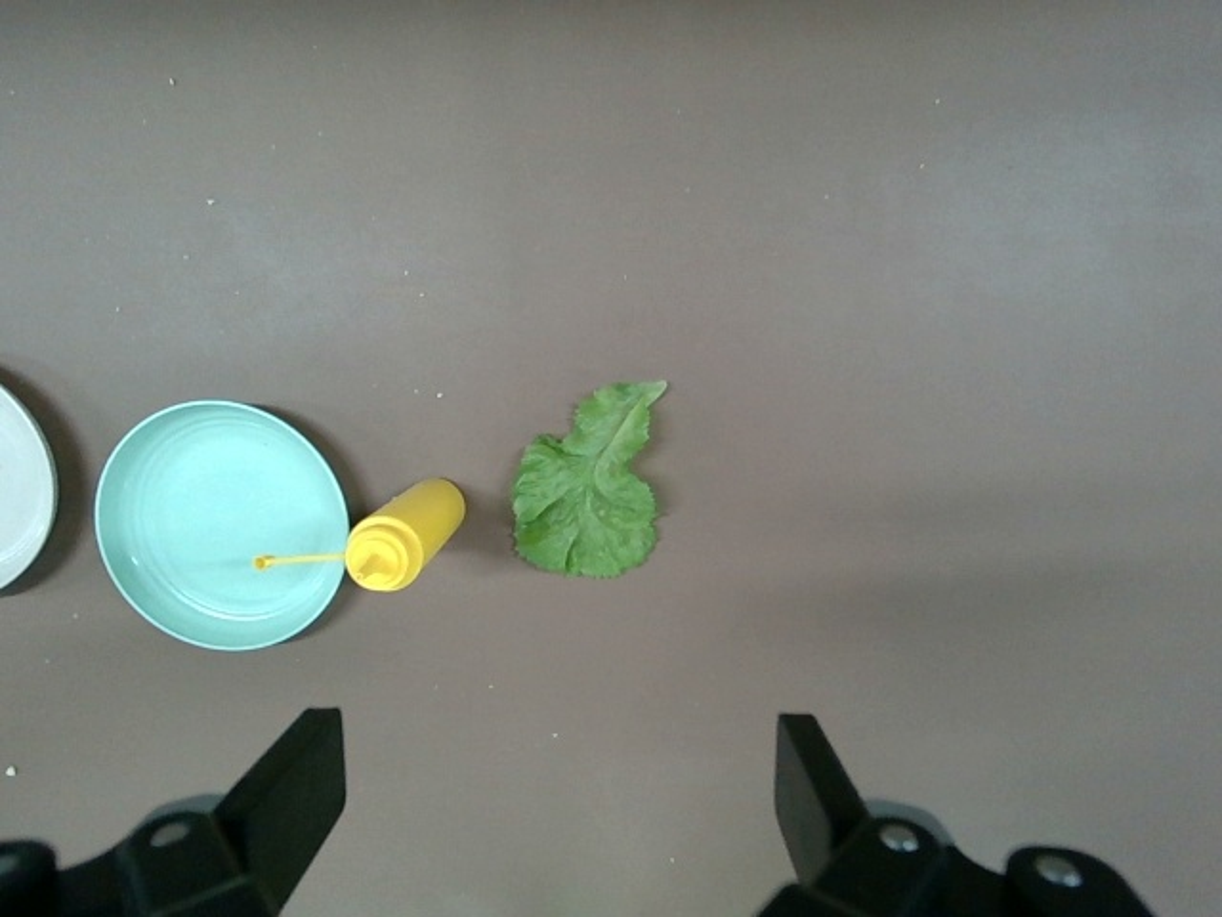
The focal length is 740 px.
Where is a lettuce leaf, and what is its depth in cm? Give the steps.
Position in the image: (594, 488)
Edges: (581, 575), (590, 394)
Span in the image = √((590 − 581)² + (575 − 394)²) = 181 px
Actual span ≈ 14.4 cm
Depth = focal length × actual span ÷ span in the image = 740 × 14.4 ÷ 181 = 58.9 cm
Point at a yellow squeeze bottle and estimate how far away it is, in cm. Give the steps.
Position in the image: (403, 537)
Edges: (379, 508), (430, 559)
Span in the image = √((430 − 379)² + (559 − 508)²) = 72 px
Actual span ≈ 4.5 cm
Depth = focal length × actual span ÷ span in the image = 740 × 4.5 ÷ 72 = 46.2 cm
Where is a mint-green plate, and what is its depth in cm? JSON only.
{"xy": [201, 526], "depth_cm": 58.8}
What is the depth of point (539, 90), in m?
0.539
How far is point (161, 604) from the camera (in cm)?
58.6
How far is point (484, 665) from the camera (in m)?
0.609
